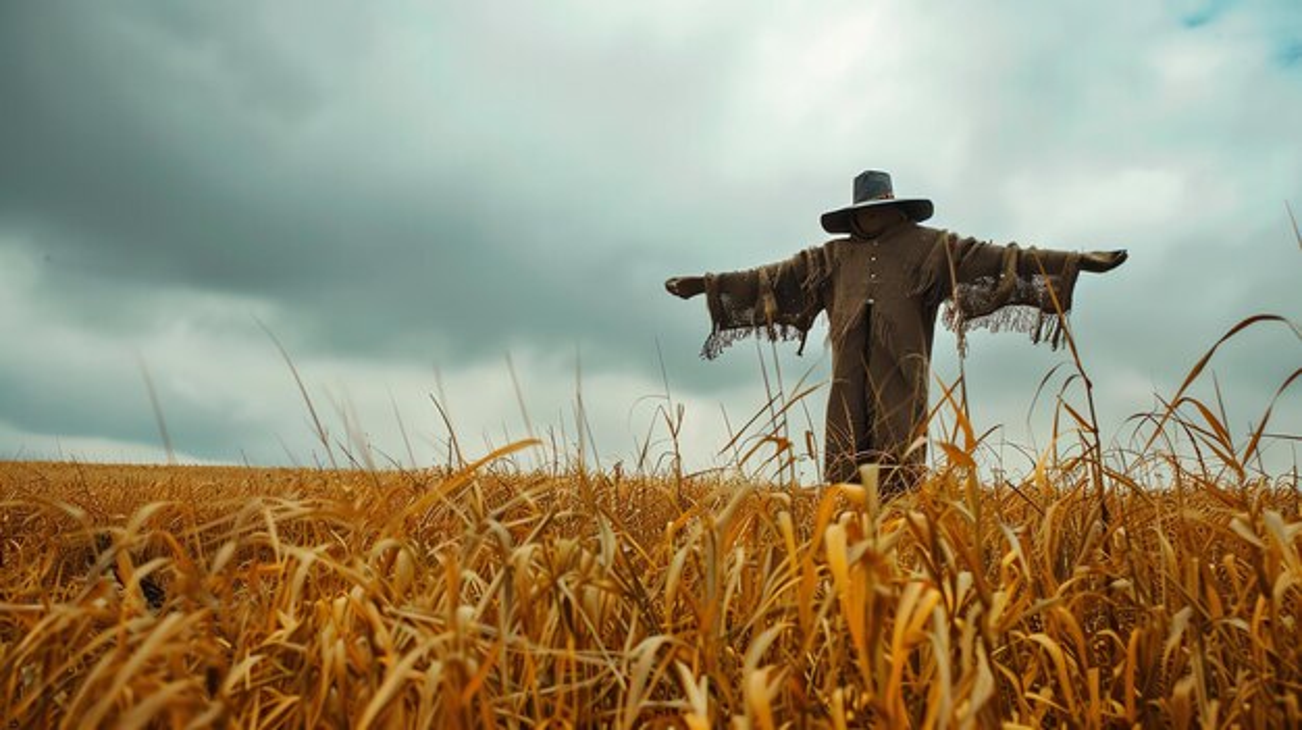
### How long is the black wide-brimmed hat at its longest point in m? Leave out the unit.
0.39

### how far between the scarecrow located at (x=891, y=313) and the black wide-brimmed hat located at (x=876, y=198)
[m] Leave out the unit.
0.46

